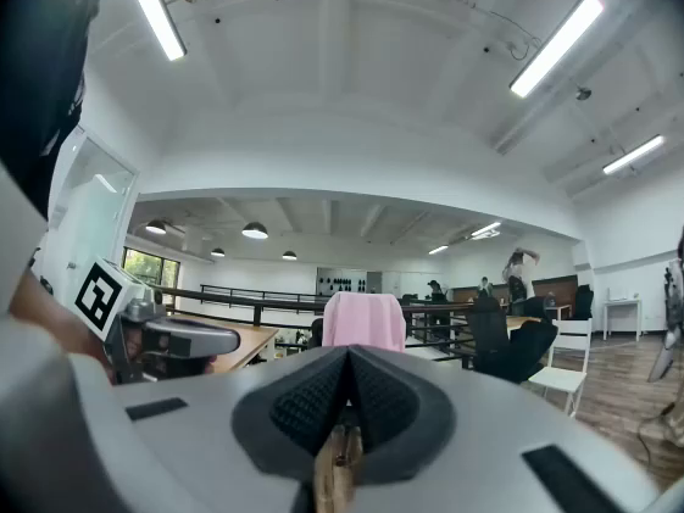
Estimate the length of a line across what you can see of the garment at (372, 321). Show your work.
Actual size ~ 40.2 cm
Edges: (323, 318), (404, 324)
Size in the image = sqrt((404 - 323)**2 + (324 - 318)**2) = 81 px
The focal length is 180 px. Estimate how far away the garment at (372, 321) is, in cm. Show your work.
Distance = focal length * actual size / size in the image = 180 * 40.2 / 81 = 89.3 cm
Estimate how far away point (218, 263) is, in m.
6.181
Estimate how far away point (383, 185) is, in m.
2.054
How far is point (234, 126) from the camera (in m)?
2.070
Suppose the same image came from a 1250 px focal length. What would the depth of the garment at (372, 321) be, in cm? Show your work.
Distance = focal length * actual size / size in the image = 1250 * 40.2 / 81 = 620.4 cm
